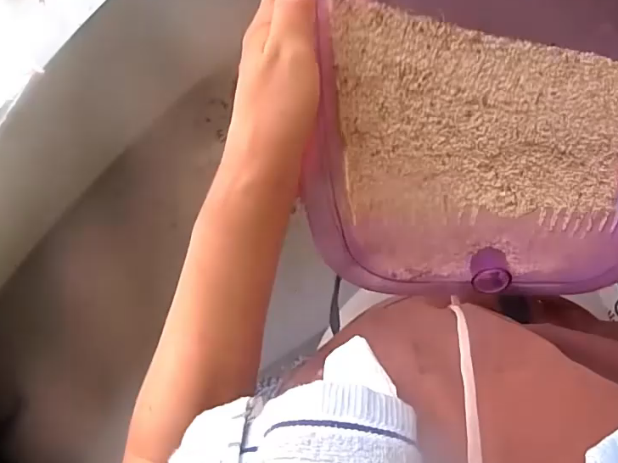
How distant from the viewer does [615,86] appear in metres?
0.303

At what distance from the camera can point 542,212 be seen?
13.08 inches

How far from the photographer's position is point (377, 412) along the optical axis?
199mm

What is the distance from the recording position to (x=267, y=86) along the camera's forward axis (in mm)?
253

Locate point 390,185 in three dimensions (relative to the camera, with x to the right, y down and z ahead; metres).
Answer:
(0.052, -0.030, 0.334)

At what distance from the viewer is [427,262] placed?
337mm

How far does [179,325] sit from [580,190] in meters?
0.275

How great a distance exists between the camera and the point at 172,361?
28.4cm

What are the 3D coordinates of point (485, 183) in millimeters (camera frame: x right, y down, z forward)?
(116, -32, 331)

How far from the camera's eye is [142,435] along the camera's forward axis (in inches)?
11.31

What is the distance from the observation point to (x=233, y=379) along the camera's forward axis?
0.984ft

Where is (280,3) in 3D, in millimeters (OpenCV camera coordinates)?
(-19, -119, 256)

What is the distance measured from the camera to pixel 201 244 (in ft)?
0.898
